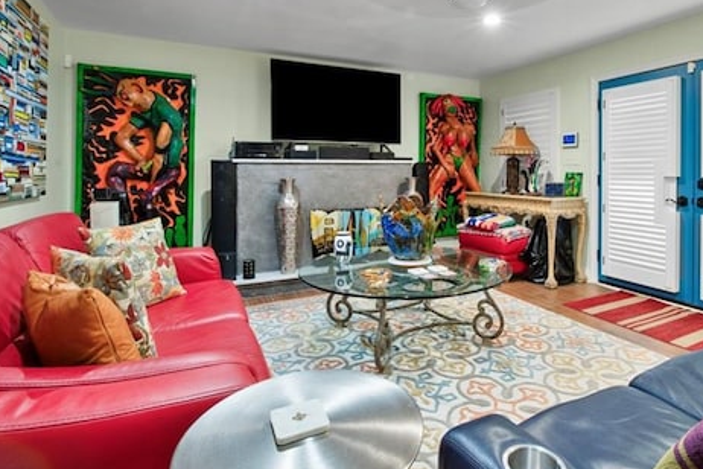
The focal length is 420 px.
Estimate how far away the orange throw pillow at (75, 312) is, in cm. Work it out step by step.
Edge pixels: (24, 320), (127, 320)
True span ≈ 29.5 cm
Span in pixels = 127 - 24 = 103 px
Depth = focal length · true span / span in pixels = 420 · 29.5 / 103 = 120.3 cm
